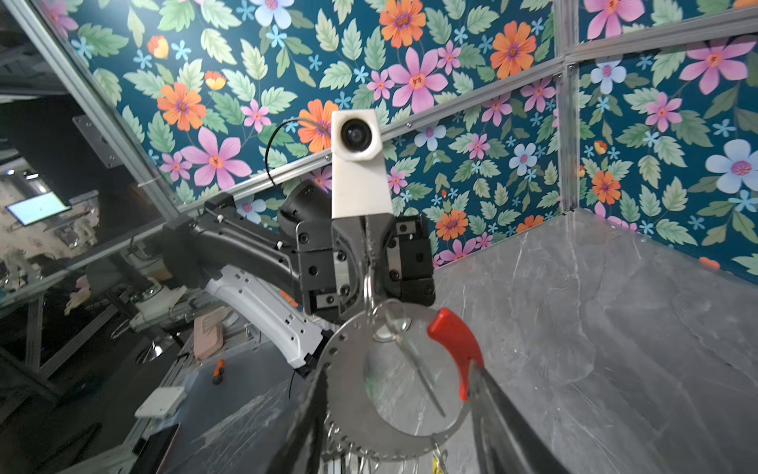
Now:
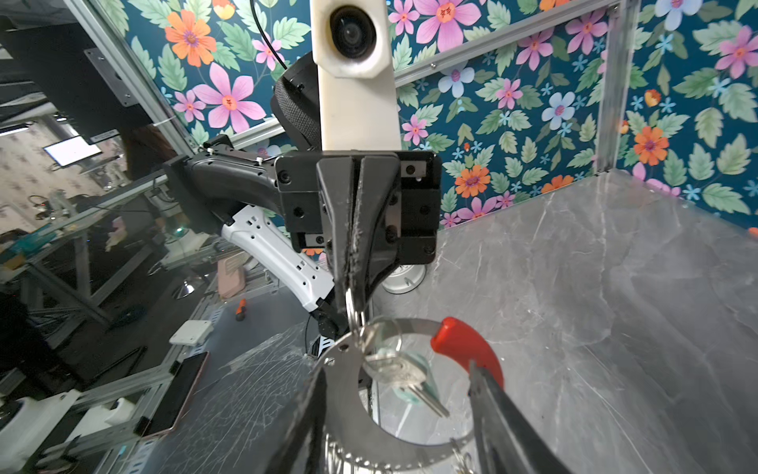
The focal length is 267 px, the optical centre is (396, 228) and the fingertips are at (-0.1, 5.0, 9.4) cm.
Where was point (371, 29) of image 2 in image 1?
[368, 131]
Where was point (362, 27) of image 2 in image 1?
[363, 130]
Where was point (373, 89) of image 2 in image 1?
[370, 167]
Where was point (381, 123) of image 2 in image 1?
[377, 192]
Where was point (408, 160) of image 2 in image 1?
[401, 221]
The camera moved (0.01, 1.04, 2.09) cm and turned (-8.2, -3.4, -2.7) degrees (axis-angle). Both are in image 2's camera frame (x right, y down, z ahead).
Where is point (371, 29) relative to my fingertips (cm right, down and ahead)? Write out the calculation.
Match in image 1: (368, 131)
Lens distortion: small, but non-square pixels can throw off triangulation
Estimated depth ≈ 11.9 cm
Right of the camera ≈ -1.2 cm
Down from the camera ≈ -8.3 cm
Offset = (right, down, depth) - fingertips = (-1.2, -8.3, 11.9) - (-0.1, 5.0, 9.4) = (-1.1, -13.3, 2.5) cm
Between the fingers? no
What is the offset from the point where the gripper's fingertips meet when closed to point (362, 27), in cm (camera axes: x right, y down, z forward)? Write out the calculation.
Match in image 1: (363, 130)
Lens distortion: small, but non-square pixels can throw off triangulation
Estimated depth ≈ 11.8 cm
Right of the camera ≈ -1.6 cm
Down from the camera ≈ -8.3 cm
Offset = (right, down, depth) - fingertips = (-1.6, -8.3, 11.8) - (-0.1, 5.0, 9.4) = (-1.5, -13.3, 2.4) cm
Between the fingers? no
